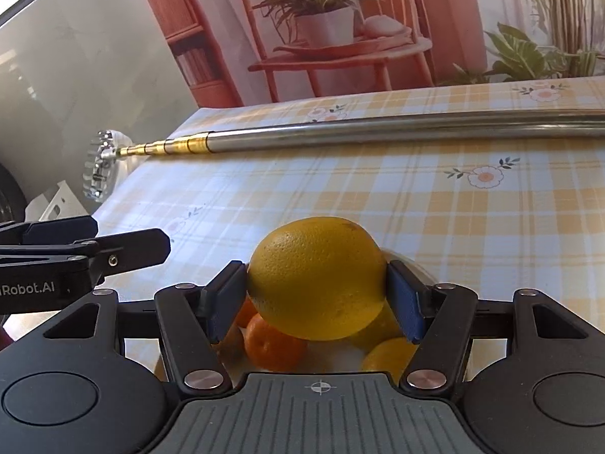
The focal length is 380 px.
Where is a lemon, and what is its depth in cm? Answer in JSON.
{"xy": [315, 274], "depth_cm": 11.9}
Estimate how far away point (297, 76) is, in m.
0.92
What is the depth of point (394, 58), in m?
0.77
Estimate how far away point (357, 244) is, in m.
0.12
